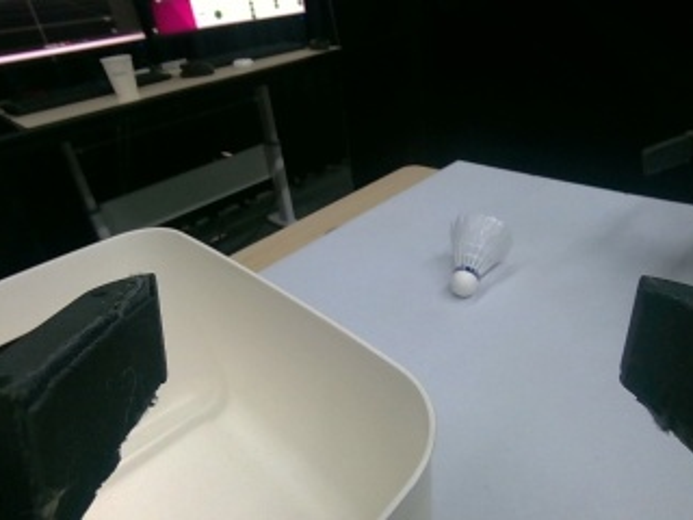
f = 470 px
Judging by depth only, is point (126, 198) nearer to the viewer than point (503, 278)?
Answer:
no
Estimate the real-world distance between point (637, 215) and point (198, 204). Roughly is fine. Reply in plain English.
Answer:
It's about 1.7 m.
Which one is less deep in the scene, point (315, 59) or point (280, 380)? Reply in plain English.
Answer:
It's point (280, 380).
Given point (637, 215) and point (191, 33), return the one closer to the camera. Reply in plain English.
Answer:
Going with point (637, 215).
